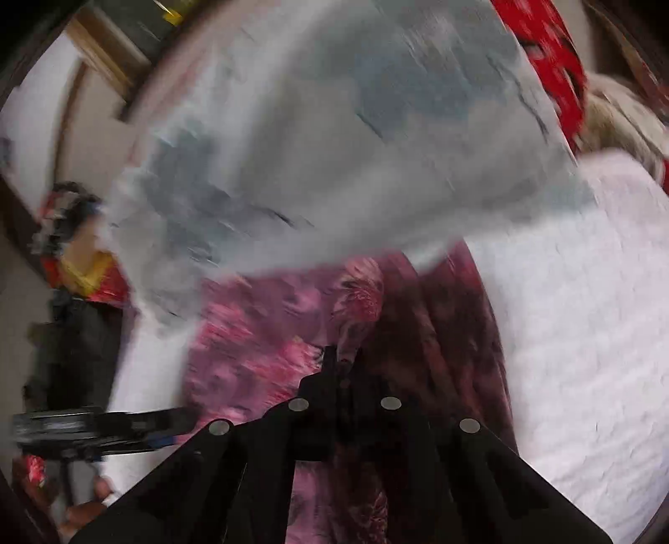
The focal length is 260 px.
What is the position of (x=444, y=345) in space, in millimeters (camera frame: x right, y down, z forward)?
(59, 34, 133)

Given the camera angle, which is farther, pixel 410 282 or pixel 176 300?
pixel 176 300

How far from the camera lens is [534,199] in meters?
0.150

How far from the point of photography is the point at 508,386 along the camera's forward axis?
0.366 ft

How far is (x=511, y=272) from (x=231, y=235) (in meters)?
0.239

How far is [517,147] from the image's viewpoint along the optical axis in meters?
0.134

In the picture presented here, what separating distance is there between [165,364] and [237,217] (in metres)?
0.299

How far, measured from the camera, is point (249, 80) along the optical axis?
0.148 meters

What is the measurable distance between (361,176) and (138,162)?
0.292m

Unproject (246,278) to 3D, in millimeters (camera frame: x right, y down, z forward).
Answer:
(-91, -6, 244)

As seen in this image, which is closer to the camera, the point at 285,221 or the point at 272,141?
the point at 272,141

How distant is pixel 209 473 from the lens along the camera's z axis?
46mm

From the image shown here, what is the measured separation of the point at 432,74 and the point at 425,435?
0.646 ft

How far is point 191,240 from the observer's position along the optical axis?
0.246m

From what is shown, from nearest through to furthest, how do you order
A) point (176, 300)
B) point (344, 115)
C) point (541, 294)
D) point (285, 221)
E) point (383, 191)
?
point (541, 294), point (344, 115), point (383, 191), point (285, 221), point (176, 300)

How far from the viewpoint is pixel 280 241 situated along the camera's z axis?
218 millimetres

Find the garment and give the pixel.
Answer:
(356,301)

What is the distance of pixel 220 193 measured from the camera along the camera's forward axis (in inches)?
8.02
